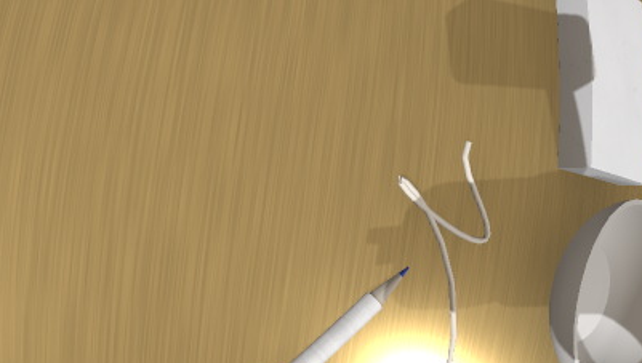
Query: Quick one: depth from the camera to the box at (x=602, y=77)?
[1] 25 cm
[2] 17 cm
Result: 1
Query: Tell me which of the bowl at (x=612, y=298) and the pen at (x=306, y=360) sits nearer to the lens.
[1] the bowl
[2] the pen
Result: 2
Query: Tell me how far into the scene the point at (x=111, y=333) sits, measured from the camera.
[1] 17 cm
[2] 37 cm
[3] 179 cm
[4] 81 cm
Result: 1
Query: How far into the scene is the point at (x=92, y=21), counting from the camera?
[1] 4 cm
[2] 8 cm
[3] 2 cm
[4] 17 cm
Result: 4
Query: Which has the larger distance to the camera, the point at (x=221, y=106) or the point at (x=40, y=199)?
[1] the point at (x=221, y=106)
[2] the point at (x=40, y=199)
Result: 1
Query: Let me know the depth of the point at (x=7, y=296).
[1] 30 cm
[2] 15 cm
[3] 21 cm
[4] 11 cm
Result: 2
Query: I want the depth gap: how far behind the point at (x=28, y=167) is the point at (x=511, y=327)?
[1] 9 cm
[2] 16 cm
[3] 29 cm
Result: 1
